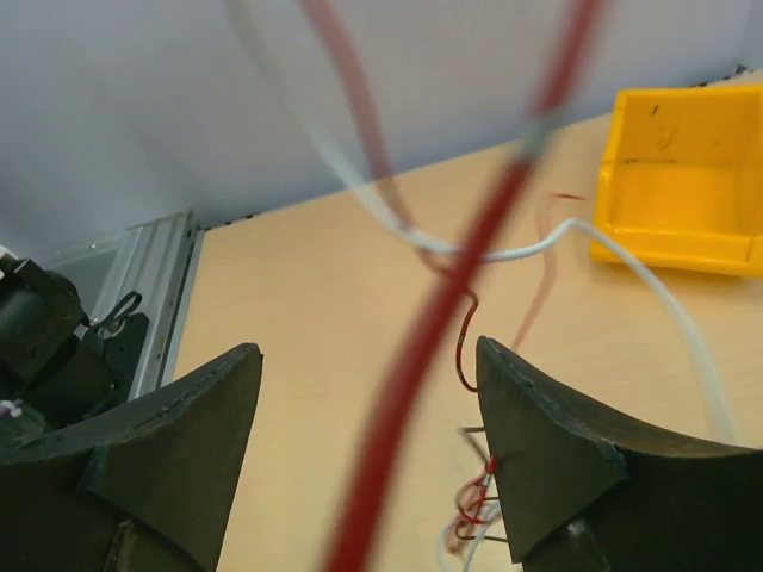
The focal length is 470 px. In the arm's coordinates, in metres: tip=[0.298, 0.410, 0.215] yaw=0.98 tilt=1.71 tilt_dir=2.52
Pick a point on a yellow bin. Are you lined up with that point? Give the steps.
Yellow bin: at (680, 197)
Going straight down, the gripper lands at: (441, 557)
Offset right in the picture ≈ 0.247 m
Offset up in the picture ≈ 0.273 m
Picture right, in the arm's axes = (cos(yaw), sin(yaw)) = (cos(0.98), sin(0.98)) = (0.557, 0.830)
Picture up, in the arm's axes = (-sin(yaw), cos(yaw)) = (-0.830, 0.557)
Move = offset right * picture right + offset up * picture up = 0.247 * (0.557, 0.830) + 0.273 * (-0.830, 0.557) = (-0.089, 0.357) m
Target = tip + move = (0.298, 0.410) + (-0.089, 0.357) = (0.209, 0.767) m
Distance to move = sqrt((-0.089)^2 + 0.357^2) = 0.368 m
Lined up (within 0.02 m)? 0.368 >= 0.02, so no
